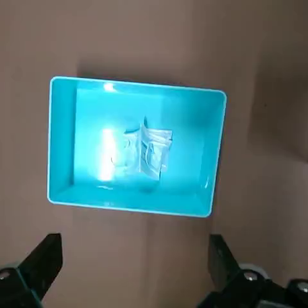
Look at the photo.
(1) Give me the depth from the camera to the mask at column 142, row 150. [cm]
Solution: about 56.3cm
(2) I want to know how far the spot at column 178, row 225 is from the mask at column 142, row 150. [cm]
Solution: about 20.0cm
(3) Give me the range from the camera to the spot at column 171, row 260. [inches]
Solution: about 23.8in
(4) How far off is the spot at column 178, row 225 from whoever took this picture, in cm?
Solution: about 59.3cm
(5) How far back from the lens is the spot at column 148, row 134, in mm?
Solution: about 561mm
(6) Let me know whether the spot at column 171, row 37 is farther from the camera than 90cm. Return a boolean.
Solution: false
